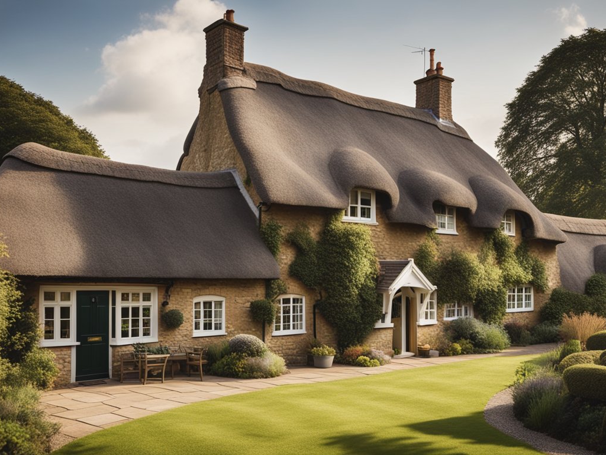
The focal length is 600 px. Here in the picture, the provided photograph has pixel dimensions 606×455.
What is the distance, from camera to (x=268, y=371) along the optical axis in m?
15.2

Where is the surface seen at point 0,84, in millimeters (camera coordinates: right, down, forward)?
(-18135, -8567, 36435)

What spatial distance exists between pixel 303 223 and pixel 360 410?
27.1 feet

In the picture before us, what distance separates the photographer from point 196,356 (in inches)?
599

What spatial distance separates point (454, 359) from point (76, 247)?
11976 mm

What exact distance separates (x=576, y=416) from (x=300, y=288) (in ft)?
32.8

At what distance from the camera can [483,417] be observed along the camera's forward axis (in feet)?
35.3

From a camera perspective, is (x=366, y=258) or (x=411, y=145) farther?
(x=411, y=145)

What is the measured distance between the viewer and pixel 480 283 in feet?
75.0

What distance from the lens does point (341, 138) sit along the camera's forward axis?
21.5 metres

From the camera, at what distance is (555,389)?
10.8m

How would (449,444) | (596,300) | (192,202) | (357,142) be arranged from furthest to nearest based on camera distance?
(596,300) > (357,142) > (192,202) > (449,444)

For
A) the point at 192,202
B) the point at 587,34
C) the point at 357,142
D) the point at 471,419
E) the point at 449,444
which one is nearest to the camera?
the point at 449,444

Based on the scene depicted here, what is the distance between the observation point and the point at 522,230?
83.8 feet

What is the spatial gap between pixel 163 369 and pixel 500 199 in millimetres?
14921

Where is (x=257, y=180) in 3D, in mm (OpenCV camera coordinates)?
(-1314, -1350, 17463)

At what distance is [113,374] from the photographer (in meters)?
15.1

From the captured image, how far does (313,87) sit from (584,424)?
654 inches

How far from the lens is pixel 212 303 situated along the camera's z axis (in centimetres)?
1682

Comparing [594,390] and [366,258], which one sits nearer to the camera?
[594,390]

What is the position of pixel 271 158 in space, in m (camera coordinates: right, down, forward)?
(-0.94, -2.08, 18.14)

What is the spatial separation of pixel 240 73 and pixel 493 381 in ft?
42.8

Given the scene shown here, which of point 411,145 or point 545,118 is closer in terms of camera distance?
point 411,145
